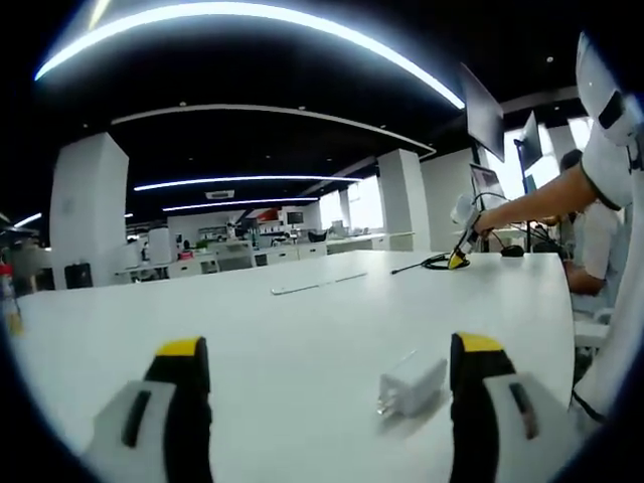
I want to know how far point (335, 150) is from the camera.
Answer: ~4.32 meters
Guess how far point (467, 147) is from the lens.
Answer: ~3.83 meters
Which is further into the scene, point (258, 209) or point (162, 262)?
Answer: point (258, 209)
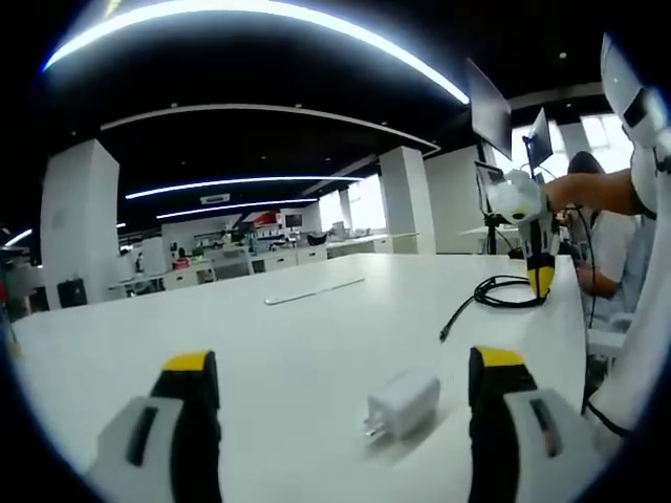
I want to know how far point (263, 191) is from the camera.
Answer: ~5.83 meters
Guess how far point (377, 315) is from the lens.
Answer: ~0.36 meters
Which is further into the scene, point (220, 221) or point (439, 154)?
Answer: point (220, 221)
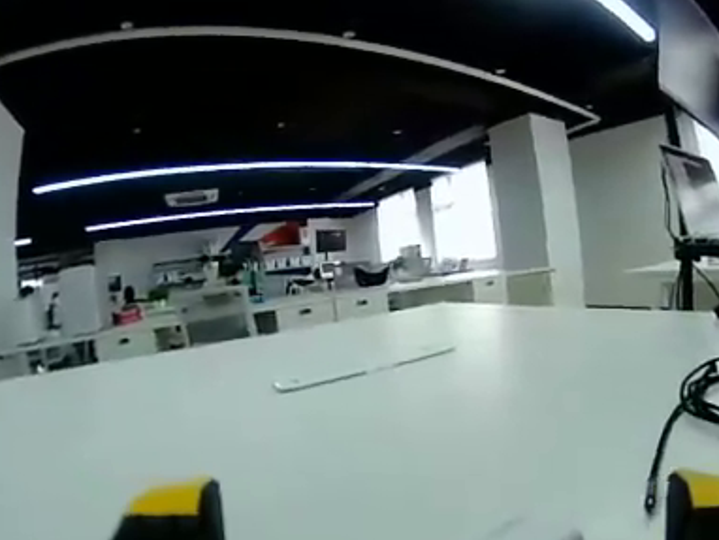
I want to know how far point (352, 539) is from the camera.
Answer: ~0.18 meters
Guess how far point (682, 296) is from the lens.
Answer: ~0.77 meters
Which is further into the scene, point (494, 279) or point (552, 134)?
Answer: point (552, 134)
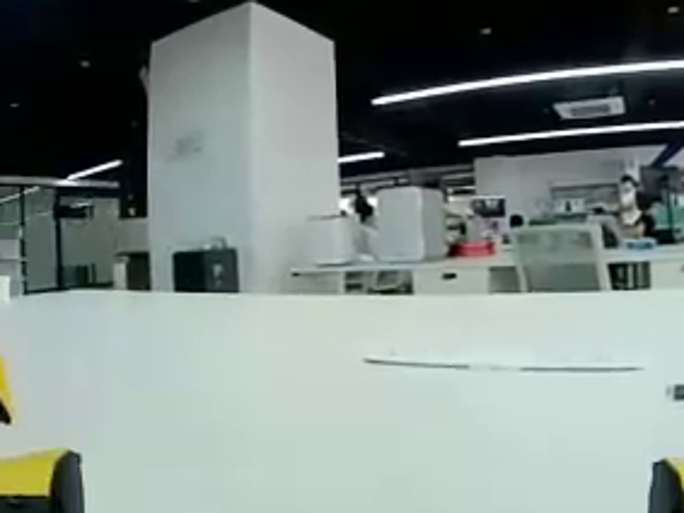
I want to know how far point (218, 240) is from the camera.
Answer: ~3.28 meters
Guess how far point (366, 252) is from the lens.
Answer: ~3.05 meters
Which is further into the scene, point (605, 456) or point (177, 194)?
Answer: point (177, 194)
